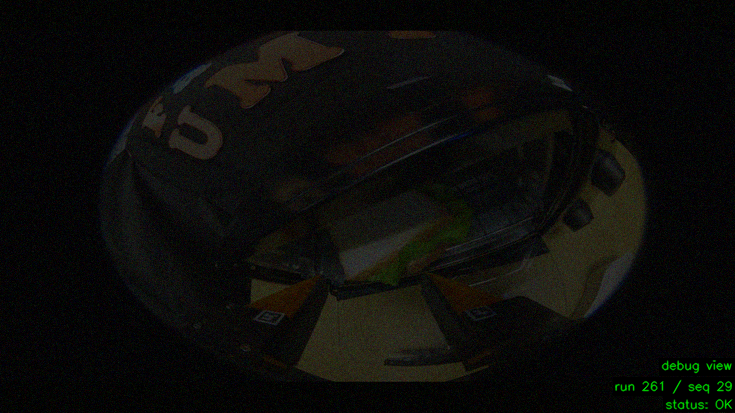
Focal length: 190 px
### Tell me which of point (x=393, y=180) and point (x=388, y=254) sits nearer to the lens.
point (x=393, y=180)

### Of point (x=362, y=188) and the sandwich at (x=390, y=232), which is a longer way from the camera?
the sandwich at (x=390, y=232)

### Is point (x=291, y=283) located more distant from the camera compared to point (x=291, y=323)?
yes

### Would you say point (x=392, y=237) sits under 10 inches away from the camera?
yes

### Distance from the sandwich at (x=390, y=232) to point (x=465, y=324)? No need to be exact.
4 inches

